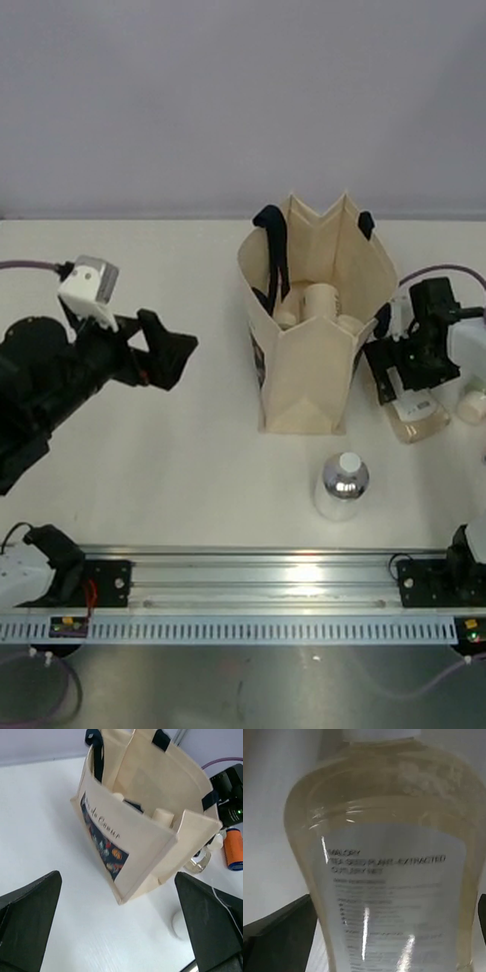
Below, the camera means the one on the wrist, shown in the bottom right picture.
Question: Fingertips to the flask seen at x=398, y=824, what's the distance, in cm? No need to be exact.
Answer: Around 5 centimetres.

